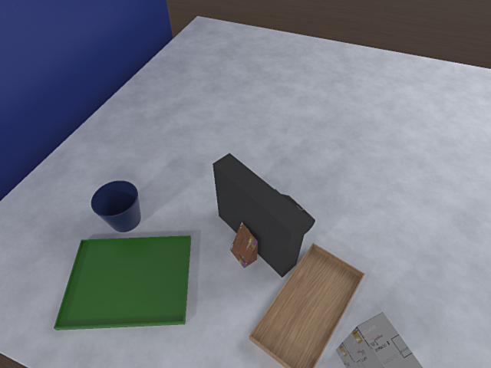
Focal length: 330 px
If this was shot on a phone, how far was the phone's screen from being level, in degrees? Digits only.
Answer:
39
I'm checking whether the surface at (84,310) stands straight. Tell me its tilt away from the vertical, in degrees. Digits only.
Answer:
90
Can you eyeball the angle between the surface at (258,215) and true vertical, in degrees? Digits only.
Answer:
0
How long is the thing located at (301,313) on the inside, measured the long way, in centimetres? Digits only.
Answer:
21
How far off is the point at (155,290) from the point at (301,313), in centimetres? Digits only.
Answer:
26
